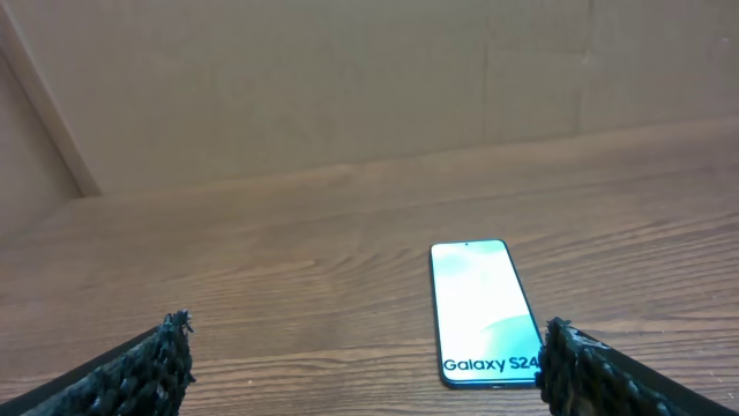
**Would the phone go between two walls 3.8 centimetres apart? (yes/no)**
No.

